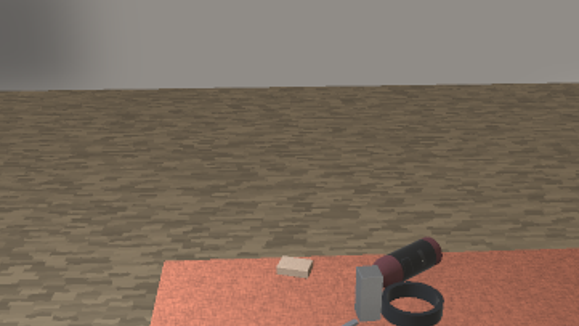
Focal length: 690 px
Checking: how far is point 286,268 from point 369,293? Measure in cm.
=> 18.2 cm.
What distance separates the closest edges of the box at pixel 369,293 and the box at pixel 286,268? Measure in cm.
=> 11.3 cm.
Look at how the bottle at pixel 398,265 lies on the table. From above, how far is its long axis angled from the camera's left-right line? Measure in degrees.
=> 39 deg.
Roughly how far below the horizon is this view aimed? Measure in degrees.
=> 22 deg.
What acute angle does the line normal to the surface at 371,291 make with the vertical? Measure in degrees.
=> 90 deg.
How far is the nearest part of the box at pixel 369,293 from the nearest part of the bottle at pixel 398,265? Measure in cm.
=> 1.8 cm.
